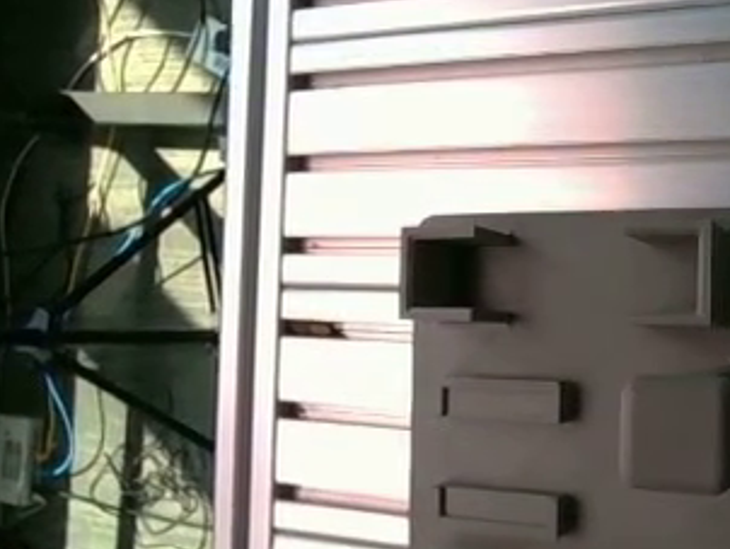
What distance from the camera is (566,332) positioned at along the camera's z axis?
333 millimetres

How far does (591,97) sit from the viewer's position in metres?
0.352

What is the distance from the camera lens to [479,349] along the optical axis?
34.8 centimetres

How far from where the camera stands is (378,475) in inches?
14.68

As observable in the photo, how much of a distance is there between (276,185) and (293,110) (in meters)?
0.031

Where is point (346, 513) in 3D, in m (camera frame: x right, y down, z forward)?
(-0.006, 0.093, 0.376)

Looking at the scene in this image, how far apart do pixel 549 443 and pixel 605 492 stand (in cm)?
2.6

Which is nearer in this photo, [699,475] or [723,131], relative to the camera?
[699,475]

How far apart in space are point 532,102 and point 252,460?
178 mm

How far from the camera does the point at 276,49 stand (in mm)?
398

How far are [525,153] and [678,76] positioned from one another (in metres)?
0.063

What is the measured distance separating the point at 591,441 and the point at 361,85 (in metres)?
0.165

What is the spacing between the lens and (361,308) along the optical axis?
0.379m

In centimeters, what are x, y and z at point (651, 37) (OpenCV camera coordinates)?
(10.5, -8.7, 34.4)

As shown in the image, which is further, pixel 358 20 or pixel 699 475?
pixel 358 20

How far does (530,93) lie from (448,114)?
0.107 feet

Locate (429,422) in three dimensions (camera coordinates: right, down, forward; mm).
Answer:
(24, 54, 351)

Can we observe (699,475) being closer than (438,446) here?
Yes

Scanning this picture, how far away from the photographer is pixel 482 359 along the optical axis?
34.7cm

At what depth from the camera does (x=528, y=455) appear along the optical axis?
0.335 metres

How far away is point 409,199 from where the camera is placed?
37.4 cm
